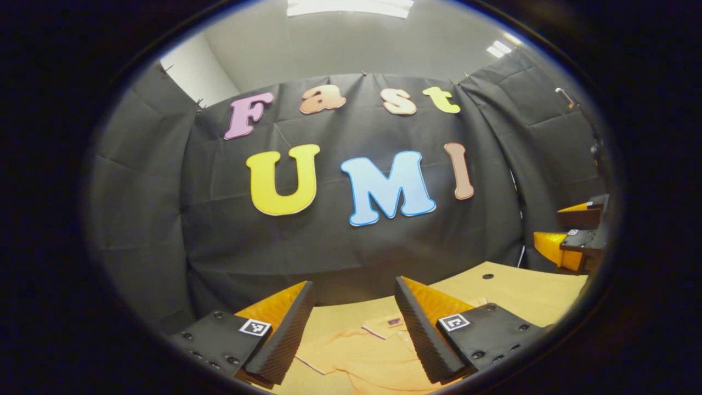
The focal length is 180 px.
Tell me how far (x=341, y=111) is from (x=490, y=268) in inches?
44.52

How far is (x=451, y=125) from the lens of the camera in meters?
0.76

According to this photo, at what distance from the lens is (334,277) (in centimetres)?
66.3

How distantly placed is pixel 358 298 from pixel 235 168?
2.831 feet

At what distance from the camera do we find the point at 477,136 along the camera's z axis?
2.518 ft

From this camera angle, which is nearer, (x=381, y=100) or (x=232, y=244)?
(x=232, y=244)

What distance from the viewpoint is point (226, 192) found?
2.165 feet

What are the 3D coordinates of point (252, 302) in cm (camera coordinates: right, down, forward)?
(-47.5, 54.5, 62.1)

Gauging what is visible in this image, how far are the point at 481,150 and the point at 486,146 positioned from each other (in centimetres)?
7.8

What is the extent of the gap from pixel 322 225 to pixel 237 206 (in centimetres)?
39.4

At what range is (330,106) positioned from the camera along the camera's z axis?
0.75 metres

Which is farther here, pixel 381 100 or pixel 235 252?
pixel 381 100

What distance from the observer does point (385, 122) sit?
73.3 centimetres

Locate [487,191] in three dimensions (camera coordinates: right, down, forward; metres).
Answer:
(0.742, -0.072, 0.741)

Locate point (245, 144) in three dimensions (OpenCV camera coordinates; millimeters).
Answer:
(-505, -317, 689)

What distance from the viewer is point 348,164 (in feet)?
2.29

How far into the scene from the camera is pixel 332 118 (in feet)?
2.38

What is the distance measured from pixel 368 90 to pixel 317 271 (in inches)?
40.28

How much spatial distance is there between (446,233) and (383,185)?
0.39 metres

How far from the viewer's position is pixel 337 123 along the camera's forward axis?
72.2cm
